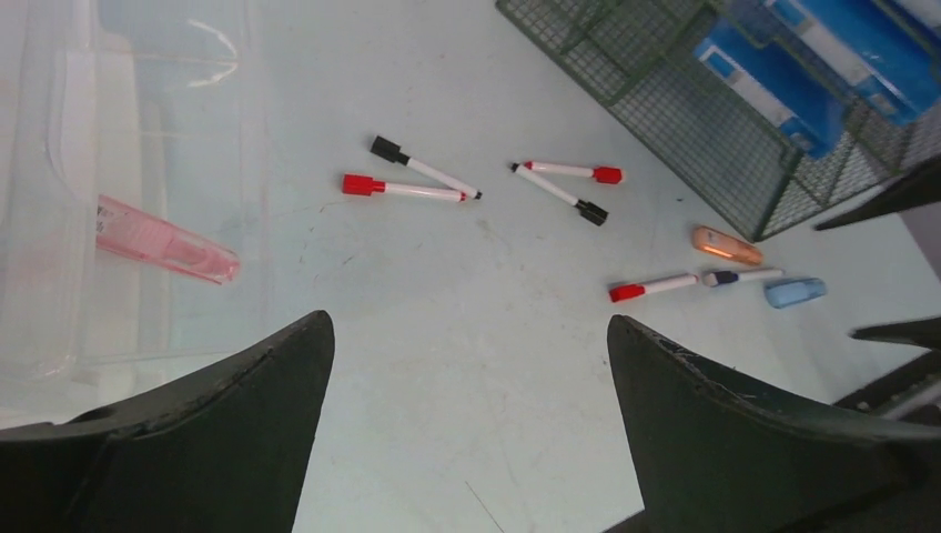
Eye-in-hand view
Q1. How deep is the pink highlighter located at (x=139, y=235) relative to the fingertips, in the gripper's pointing direction in metres? Digits only.
A1. 0.092

Q2. Compute the lateral displacement of the red-capped marker located at (x=361, y=185) from the center of the fingertips. Use metres. Digits only. Use signs: + is right.
A2. -0.089

Q3. From the camera, how far is the red-capped marker located at (x=361, y=185) in metres? Digits only.
A3. 0.391

Q4. Do I correct left or right to get aligned with the pink highlighter located at (x=139, y=235)?
A4. left

